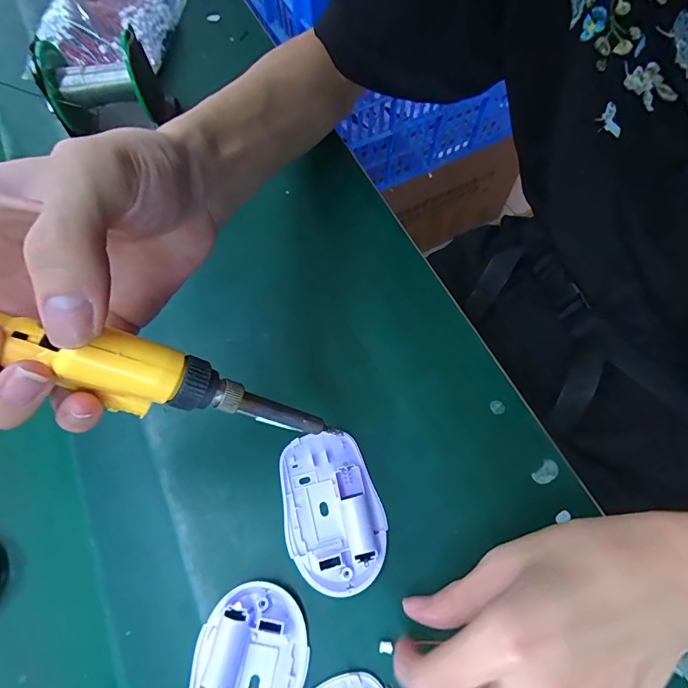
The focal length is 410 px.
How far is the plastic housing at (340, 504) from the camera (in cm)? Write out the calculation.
Opposite edges: (321, 432), (348, 597)
True size ≈ 10.7 cm
Apparent size = √((348 - 321)² + (597 - 432)²) = 167 px
Depth = focal length × true size / apparent size = 410 × 10.7 / 167 = 26.3 cm
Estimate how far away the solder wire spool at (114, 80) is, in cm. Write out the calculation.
Opposite edges: (30, 46), (180, 111)
True size ≈ 14.7 cm
Apparent size = √((180 - 30)² + (111 - 46)²) = 163 px
Depth = focal length × true size / apparent size = 410 × 14.7 / 163 = 37.0 cm
